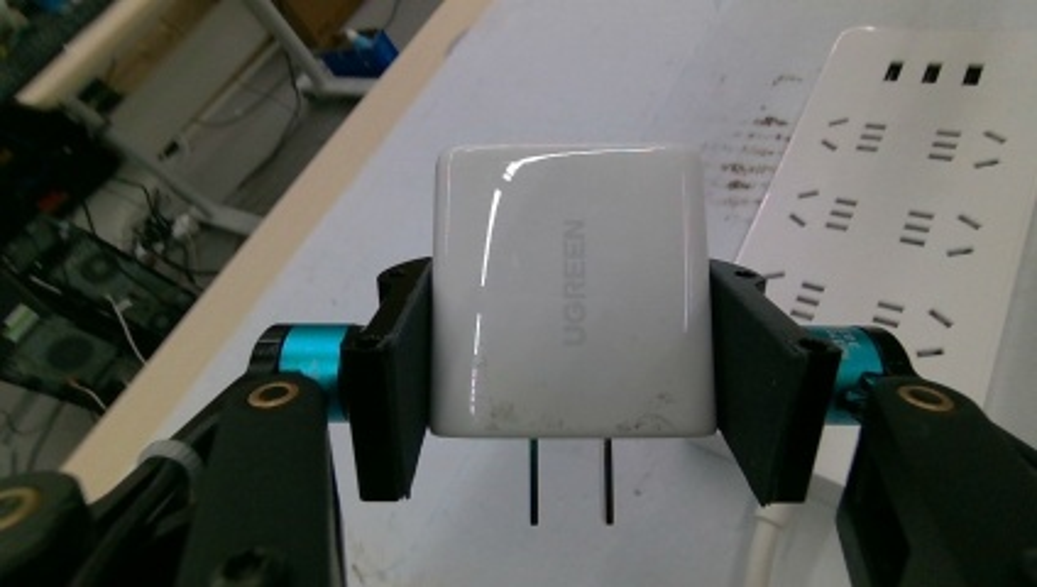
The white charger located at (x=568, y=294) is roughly 43 mm across.
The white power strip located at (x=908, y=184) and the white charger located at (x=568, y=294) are 194 mm apart.
